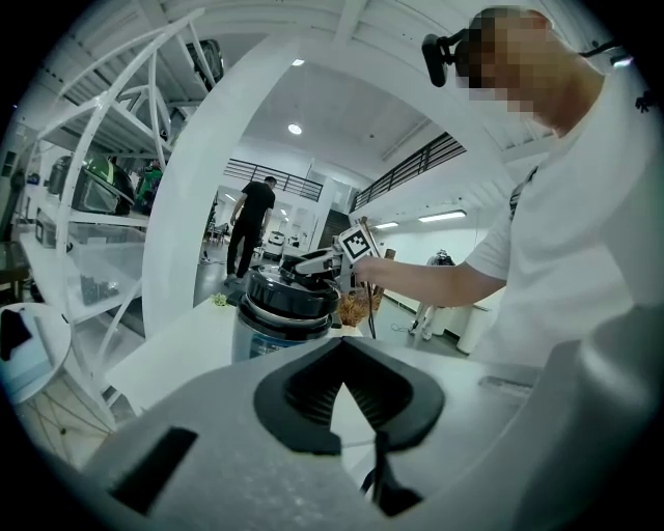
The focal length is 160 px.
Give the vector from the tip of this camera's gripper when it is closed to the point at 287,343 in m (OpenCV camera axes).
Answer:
(-0.102, 0.106, 0.170)

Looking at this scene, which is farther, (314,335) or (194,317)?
(194,317)

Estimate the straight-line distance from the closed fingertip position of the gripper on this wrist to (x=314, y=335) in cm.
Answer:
23.9

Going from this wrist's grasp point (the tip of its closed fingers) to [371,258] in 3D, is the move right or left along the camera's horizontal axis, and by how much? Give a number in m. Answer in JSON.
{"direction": "right", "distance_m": 0.082}

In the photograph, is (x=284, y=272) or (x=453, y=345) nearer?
(x=284, y=272)

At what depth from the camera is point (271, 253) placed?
533.4cm

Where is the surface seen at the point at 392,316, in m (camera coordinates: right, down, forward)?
(1.190, 1.135, 3.074)

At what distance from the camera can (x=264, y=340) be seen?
269mm

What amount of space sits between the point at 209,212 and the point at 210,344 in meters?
0.775

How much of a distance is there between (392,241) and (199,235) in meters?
5.247

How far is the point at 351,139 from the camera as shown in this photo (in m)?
5.201

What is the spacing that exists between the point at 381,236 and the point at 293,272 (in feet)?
19.378

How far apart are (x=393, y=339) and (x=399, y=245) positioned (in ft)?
11.044

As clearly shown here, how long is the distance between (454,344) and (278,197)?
23.097ft

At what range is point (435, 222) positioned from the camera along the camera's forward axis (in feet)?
11.838

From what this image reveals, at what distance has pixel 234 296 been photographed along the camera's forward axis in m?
0.347

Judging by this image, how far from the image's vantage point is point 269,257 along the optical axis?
17.530 ft

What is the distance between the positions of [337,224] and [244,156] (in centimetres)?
500.0

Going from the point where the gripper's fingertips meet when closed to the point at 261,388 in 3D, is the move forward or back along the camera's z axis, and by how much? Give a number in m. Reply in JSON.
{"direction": "back", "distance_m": 0.058}

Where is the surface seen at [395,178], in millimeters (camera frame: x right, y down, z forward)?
(1584, -2227, 3704)

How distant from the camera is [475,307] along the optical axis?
77.02 inches

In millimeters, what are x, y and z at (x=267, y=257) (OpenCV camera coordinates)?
(-2461, -184, 5331)

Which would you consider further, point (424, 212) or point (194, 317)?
point (424, 212)

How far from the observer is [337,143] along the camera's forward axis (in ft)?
17.257

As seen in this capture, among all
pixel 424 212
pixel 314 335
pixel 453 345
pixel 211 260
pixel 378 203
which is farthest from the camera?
pixel 378 203

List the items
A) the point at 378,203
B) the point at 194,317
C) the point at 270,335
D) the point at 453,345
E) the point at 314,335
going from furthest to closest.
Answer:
the point at 378,203
the point at 453,345
the point at 194,317
the point at 314,335
the point at 270,335

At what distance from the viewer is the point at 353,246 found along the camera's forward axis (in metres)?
0.351
